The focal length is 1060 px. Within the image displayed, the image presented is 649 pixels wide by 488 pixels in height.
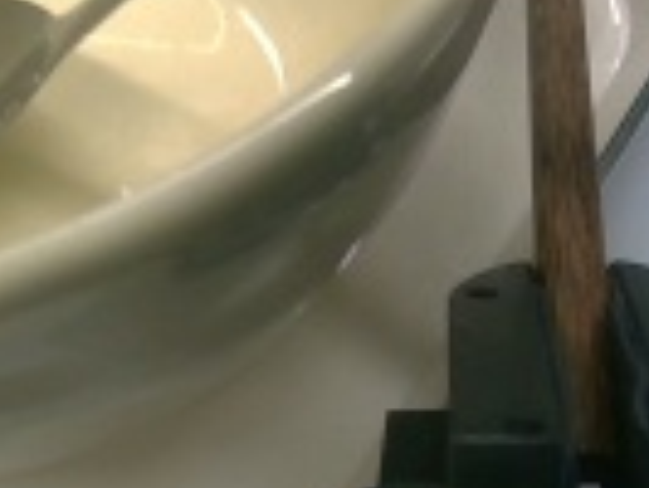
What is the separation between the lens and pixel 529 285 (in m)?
0.10

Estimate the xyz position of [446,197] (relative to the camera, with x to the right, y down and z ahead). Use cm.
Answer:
(1.7, -0.6, 14.3)

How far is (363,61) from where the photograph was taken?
0.07m

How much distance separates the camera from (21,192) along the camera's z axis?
13.1cm

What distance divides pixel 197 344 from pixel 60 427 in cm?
1.4

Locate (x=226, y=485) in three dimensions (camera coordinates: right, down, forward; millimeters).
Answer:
(-11, 27, 122)

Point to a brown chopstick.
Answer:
(563,119)

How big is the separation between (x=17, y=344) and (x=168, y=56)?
7.9cm

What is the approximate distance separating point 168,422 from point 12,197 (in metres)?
0.03

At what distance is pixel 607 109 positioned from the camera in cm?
15.0

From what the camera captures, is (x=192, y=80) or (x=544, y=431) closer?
(x=544, y=431)

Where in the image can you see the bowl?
[51, 217]

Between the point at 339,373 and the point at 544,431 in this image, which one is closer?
the point at 544,431

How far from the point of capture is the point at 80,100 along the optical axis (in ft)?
0.46

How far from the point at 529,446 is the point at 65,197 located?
0.08m

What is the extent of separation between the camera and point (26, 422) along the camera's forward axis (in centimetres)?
8.5

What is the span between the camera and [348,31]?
0.12 m

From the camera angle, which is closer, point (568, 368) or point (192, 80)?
point (568, 368)

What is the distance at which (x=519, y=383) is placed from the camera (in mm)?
82
